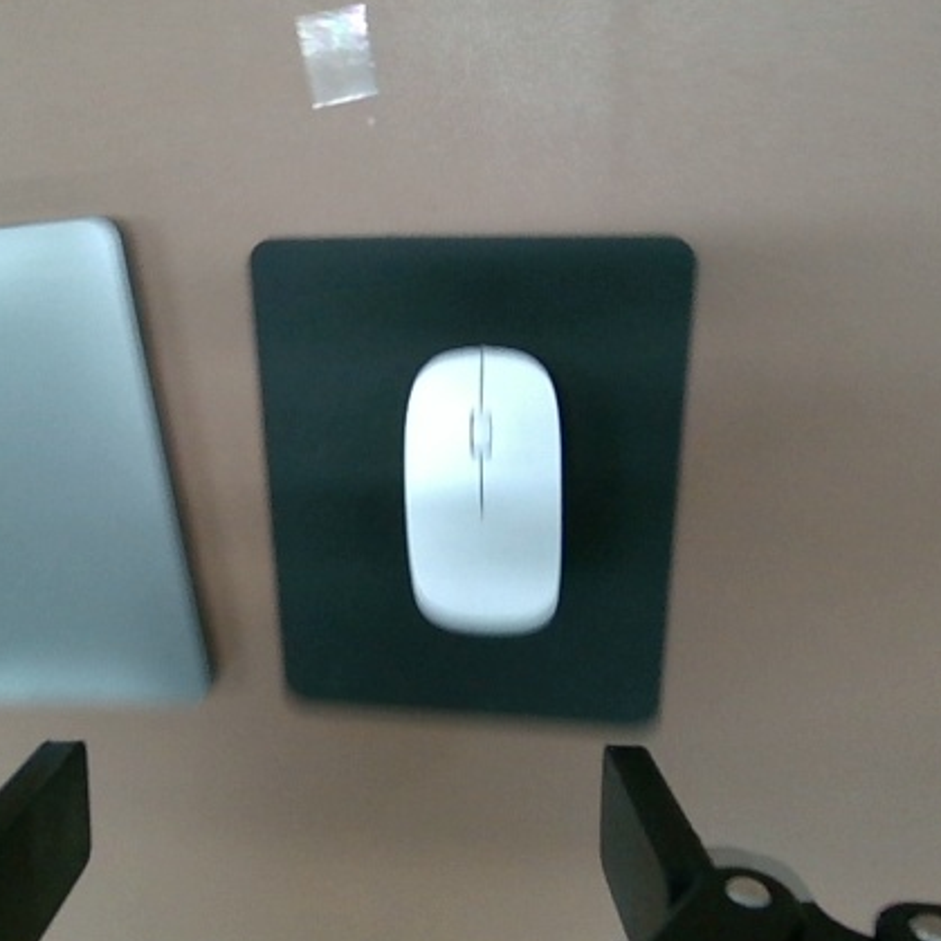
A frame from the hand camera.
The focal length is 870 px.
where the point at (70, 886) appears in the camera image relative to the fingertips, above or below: below
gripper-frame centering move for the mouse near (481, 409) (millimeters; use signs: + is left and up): (-40, 58)
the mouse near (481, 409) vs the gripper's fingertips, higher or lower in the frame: higher
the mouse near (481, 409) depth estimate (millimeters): 326
